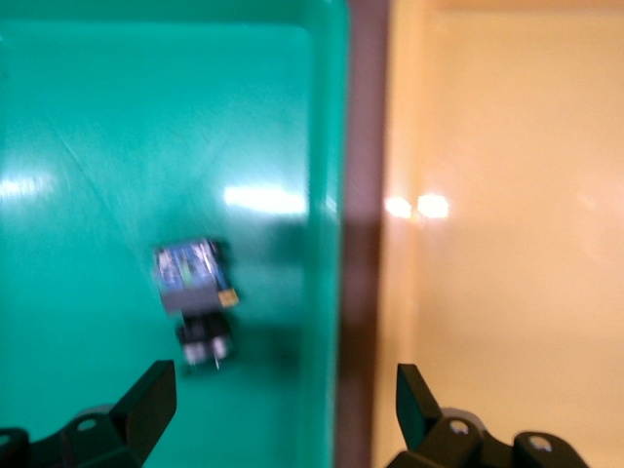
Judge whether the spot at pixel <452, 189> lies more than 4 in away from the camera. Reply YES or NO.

YES

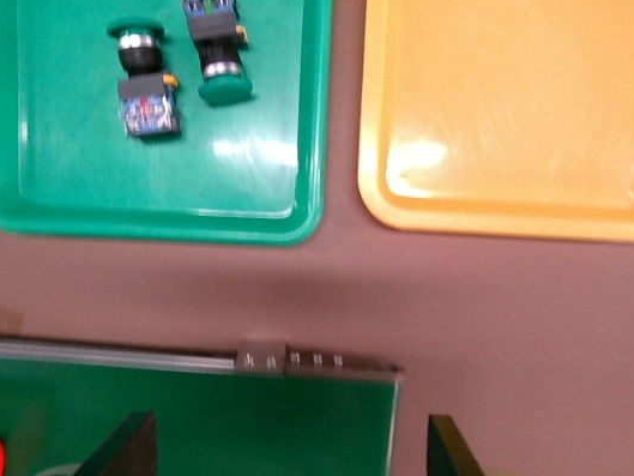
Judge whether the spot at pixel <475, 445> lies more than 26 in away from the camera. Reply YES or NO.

NO

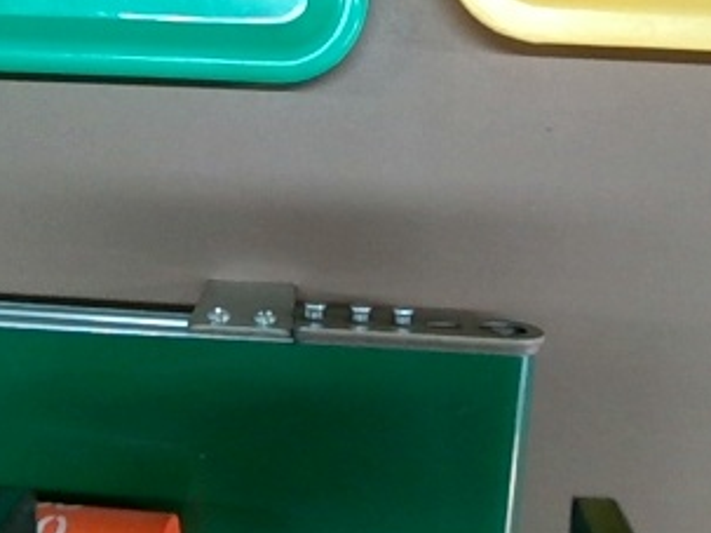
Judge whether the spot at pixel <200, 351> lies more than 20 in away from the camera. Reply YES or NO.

NO

